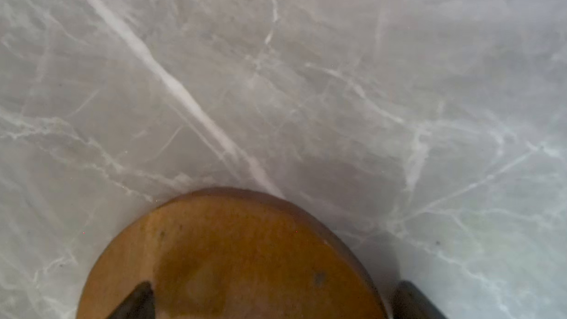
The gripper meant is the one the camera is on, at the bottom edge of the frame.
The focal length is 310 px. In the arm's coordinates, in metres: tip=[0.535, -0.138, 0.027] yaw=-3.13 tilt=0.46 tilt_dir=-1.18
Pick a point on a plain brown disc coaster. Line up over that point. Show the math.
Plain brown disc coaster: pixel (249, 285)
Going straight down, the gripper lands at: (271, 304)
Offset right in the image ≈ -0.005 m
Offset up in the image ≈ 0.009 m
Image right, in the arm's axes = (cos(yaw), sin(yaw)) = (cos(-3.13), sin(-3.13)) = (-1.000, -0.012)
Image up, in the arm's axes = (-sin(yaw), cos(yaw)) = (0.012, -1.000)
Move = offset right × image right + offset up × image up = -0.005 × (-1.000, -0.012) + 0.009 × (0.012, -1.000) = (0.005, -0.009) m
Target = tip + move = (0.535, -0.138) + (0.005, -0.009) = (0.540, -0.147) m
Distance to move = √(0.005² + (-0.009)²) = 0.010 m
Lined up to begin with (within 0.02 m)? 0.010 < 0.02, so yes
